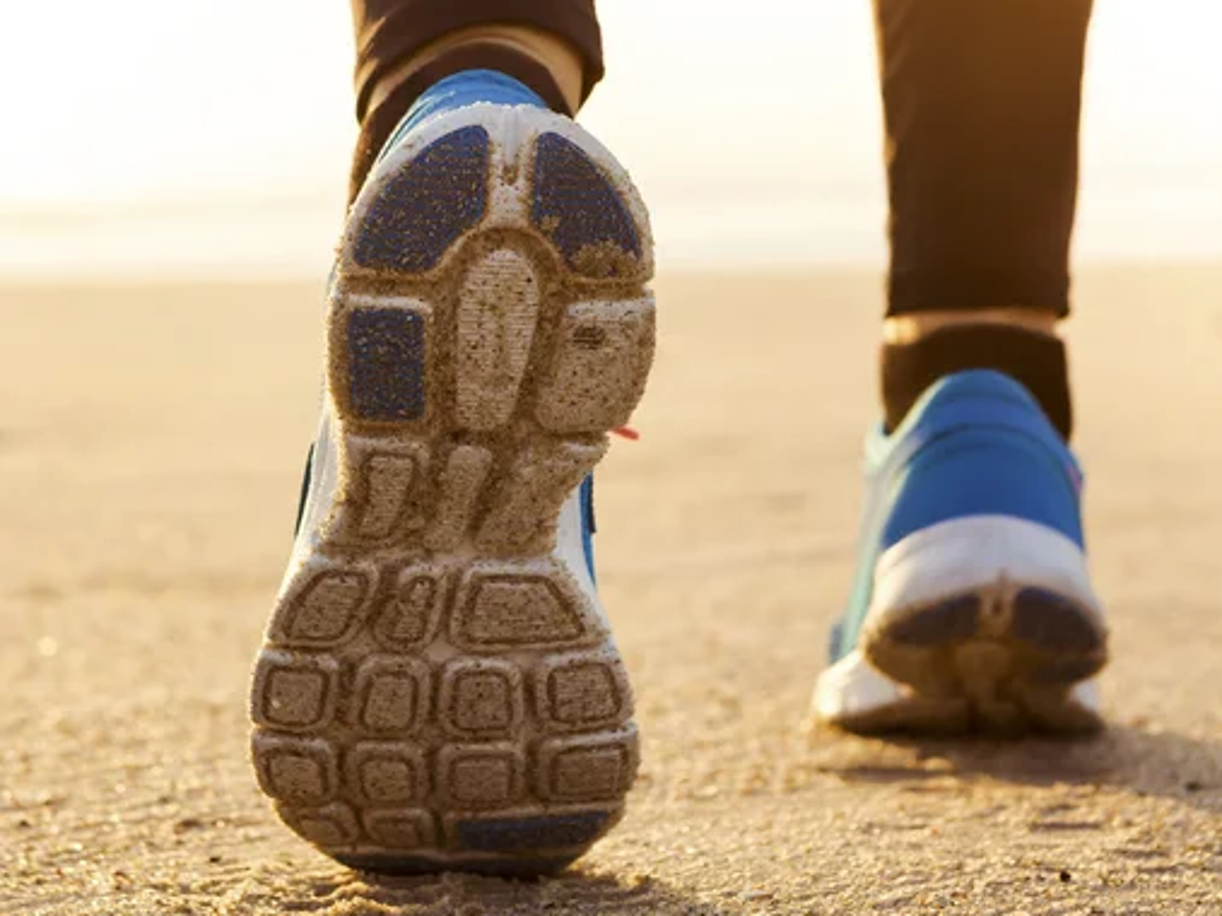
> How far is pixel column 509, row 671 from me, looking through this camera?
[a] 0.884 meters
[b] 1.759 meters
a
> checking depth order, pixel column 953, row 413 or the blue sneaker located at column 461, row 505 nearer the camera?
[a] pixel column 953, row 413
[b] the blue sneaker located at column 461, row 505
b
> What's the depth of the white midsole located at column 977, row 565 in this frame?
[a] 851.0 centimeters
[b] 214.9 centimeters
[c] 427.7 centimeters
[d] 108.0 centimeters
d
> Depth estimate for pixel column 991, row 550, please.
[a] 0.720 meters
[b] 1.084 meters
b
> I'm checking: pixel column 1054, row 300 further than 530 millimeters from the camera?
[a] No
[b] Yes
b
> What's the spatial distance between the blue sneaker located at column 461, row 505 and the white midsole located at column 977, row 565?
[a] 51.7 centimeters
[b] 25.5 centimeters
b
